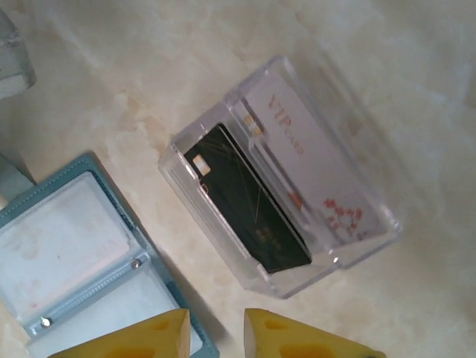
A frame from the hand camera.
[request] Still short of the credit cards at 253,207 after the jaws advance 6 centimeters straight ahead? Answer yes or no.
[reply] yes
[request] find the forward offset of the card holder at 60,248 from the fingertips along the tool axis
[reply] 10.4 centimeters
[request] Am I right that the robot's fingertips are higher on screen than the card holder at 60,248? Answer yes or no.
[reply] no
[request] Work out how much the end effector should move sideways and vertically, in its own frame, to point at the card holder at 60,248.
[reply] left by 9.9 centimeters / down by 4.4 centimeters
